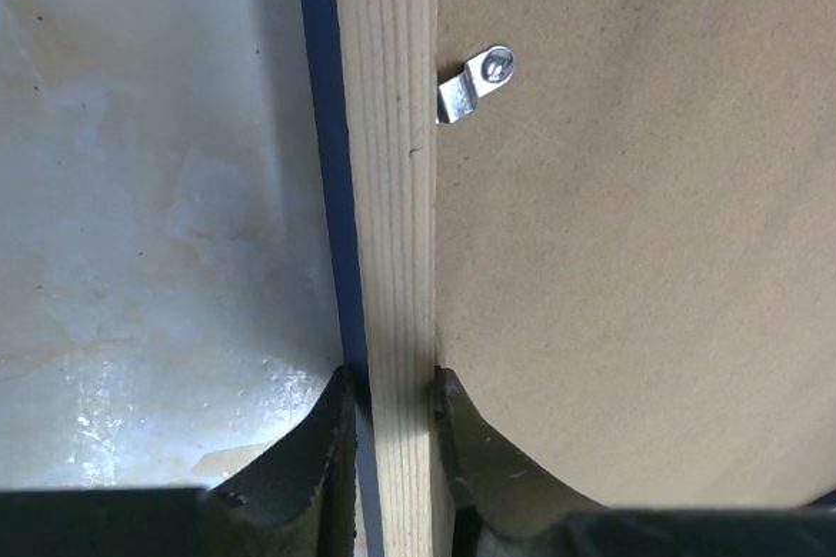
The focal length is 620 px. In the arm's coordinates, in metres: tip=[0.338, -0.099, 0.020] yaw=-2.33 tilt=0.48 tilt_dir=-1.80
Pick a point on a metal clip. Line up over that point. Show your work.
Metal clip: at (486, 74)
Going straight down, the gripper lands at: (397, 384)
Offset right in the image: about 0.019 m
Offset up in the image: about 0.070 m
Image right, in the arm's axes = (cos(yaw), sin(yaw)) = (cos(-2.33), sin(-2.33)) = (-0.688, -0.725)
Image up, in the arm's axes = (-sin(yaw), cos(yaw)) = (0.725, -0.688)
Move = offset right * image right + offset up * image up = 0.019 * (-0.688, -0.725) + 0.070 * (0.725, -0.688) = (0.038, -0.062) m
New position = tip + move = (0.338, -0.099) + (0.038, -0.062) = (0.376, -0.161) m
Length of the move = sqrt(0.038^2 + (-0.062)^2) = 0.073 m
Lined up already (within 0.02 m)? 0.073 >= 0.02, so no
